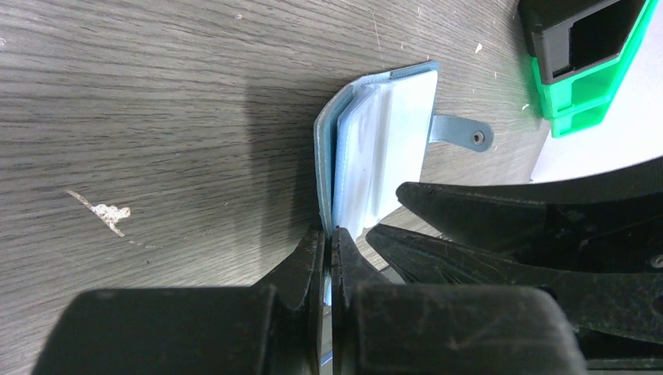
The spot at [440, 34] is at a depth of 22.0 cm.
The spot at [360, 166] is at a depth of 17.4 cm.
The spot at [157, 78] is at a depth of 10.4 cm.
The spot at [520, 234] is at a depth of 16.7 cm.
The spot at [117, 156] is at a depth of 10.4 cm.
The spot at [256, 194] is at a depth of 15.3 cm.
